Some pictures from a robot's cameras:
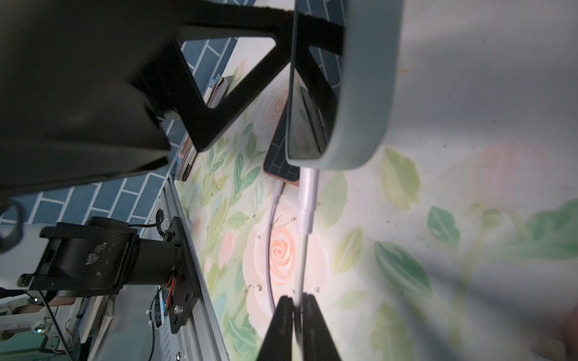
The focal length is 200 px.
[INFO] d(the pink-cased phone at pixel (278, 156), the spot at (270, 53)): 13.4cm.
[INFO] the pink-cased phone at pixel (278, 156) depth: 21.9cm.
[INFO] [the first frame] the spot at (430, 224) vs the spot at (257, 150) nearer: The spot at (430, 224).
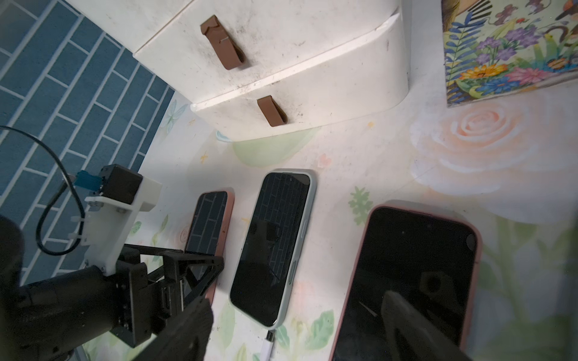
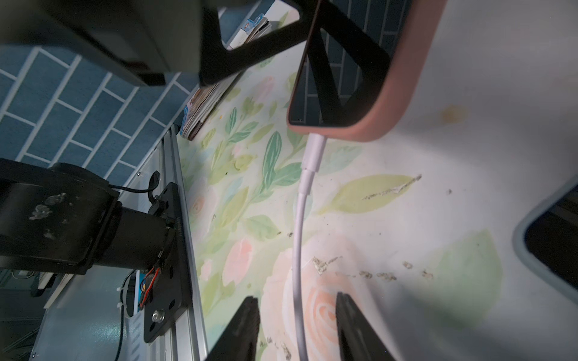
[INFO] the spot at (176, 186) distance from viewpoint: 32.3cm.
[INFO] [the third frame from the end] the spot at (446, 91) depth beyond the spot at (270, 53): 4.4cm.
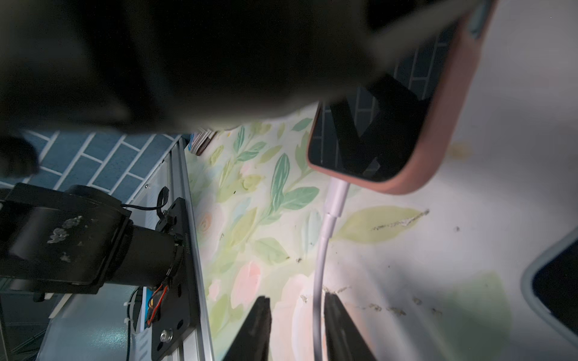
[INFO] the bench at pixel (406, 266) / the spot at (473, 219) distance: 4.4cm.
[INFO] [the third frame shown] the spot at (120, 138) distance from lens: 44.9cm.
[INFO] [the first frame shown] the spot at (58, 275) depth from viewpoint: 21.8cm.
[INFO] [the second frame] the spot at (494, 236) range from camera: 13.7cm.
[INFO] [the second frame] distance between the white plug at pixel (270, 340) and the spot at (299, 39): 25.0cm.
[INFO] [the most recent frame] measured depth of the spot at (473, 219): 11.3cm.
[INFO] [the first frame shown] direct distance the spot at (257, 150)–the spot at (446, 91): 20.7cm.
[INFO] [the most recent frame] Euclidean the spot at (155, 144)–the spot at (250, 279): 43.3cm.
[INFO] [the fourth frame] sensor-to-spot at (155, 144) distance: 47.3cm.
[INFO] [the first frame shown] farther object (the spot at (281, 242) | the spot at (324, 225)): The spot at (281, 242).
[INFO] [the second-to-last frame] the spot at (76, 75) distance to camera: 36.6cm.
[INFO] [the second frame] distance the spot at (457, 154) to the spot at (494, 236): 6.2cm.
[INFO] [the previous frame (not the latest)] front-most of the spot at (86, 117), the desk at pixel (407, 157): The desk at pixel (407, 157).
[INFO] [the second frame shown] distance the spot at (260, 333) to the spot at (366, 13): 27.0cm.
